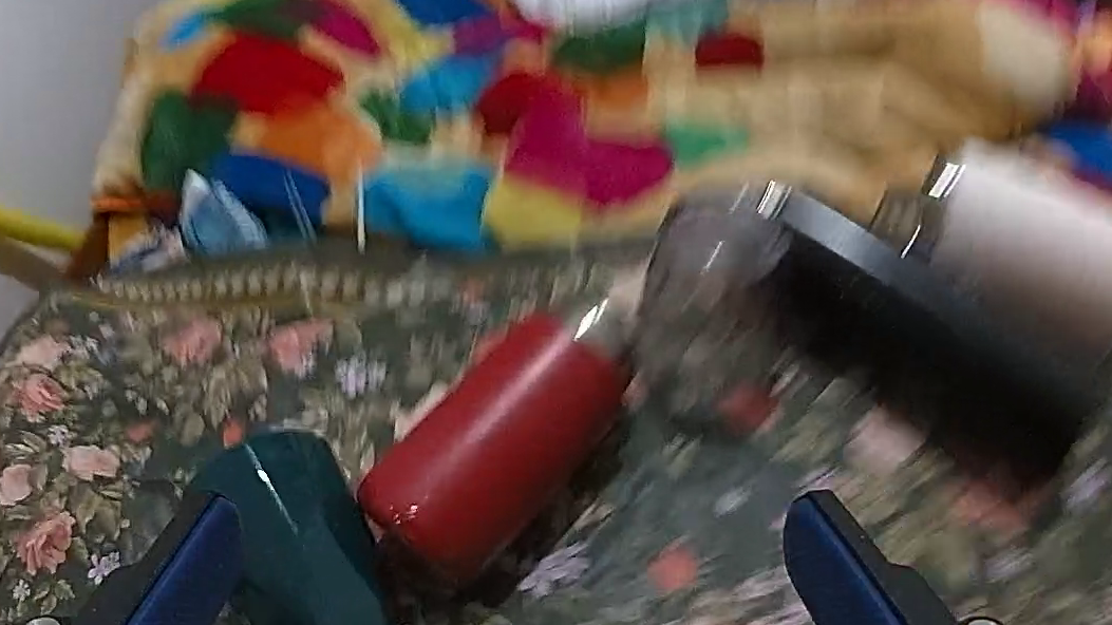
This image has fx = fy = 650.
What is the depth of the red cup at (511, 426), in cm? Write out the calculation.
Actual span ≈ 6.2 cm
Opposite edges: (460, 376), (569, 483)
Span in the image = √((569 - 460)² + (483 - 376)²) = 153 px
Distance = focal length · actual span / span in the image = 650 · 6.2 / 153 = 26.3 cm
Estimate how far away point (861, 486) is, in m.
0.256
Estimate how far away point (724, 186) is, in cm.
52.7
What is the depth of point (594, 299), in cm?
35.1
